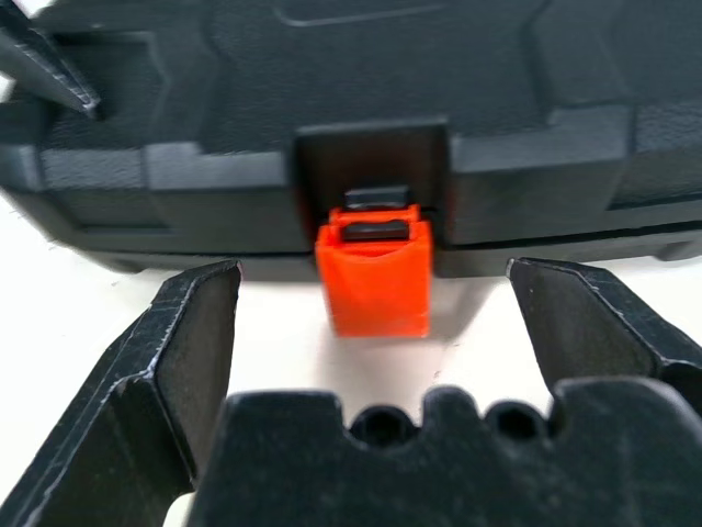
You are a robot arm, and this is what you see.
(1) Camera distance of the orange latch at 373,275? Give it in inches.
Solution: 4.3 in
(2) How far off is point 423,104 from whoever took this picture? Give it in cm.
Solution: 10.3 cm
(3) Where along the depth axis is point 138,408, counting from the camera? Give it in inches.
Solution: 2.3 in
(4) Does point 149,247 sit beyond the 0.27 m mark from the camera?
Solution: No
